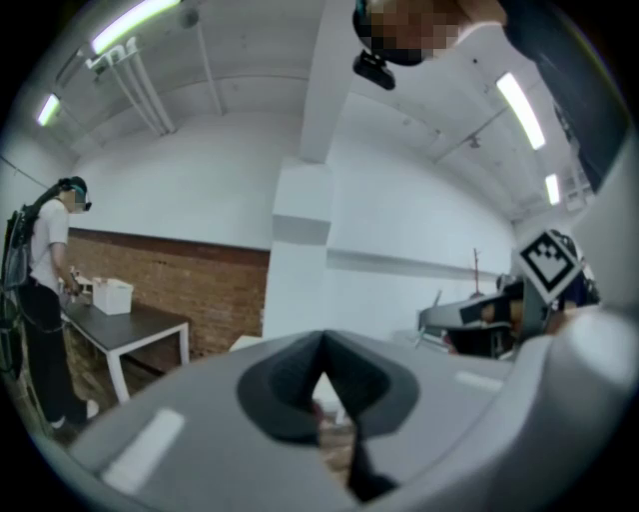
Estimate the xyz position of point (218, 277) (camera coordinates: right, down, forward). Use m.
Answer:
(-0.854, 0.186, 1.106)

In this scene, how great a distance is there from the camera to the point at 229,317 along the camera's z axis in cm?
107.0

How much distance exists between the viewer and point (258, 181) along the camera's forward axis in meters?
1.19

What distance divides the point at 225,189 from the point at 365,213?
1262 millimetres

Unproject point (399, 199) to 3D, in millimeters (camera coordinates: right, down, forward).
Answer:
(845, -596, 1450)

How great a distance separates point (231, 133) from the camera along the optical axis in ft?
4.00

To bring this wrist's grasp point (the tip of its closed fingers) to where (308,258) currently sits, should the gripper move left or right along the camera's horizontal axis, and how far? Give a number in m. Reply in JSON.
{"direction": "left", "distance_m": 0.101}

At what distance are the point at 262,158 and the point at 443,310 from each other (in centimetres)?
163.1

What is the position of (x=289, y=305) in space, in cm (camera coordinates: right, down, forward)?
(-22.1, 35.2, 101.0)

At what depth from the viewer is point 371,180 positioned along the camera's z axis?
1.42 metres

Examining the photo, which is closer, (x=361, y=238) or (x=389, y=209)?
(x=361, y=238)

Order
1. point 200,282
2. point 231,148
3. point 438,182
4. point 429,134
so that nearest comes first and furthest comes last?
point 200,282 → point 231,148 → point 429,134 → point 438,182

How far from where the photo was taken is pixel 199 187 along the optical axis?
1059 mm

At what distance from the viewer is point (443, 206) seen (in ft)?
5.37

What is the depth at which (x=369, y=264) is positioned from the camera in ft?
4.58

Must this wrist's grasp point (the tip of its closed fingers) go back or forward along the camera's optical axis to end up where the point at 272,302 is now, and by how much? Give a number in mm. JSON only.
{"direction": "forward", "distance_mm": 882}

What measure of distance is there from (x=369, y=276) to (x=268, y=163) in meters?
1.43

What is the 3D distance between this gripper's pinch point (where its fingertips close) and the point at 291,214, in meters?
0.94

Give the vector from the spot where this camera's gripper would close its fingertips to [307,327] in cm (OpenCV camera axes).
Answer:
(-10.5, 46.0, 89.4)

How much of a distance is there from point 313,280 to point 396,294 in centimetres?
91.8

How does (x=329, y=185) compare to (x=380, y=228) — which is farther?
(x=380, y=228)

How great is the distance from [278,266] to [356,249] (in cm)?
63.9

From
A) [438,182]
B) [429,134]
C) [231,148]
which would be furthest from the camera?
[438,182]

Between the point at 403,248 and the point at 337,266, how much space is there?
66.1cm

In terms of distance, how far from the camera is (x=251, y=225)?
3.636ft

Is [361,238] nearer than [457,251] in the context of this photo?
Yes

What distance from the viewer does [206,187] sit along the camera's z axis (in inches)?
42.26
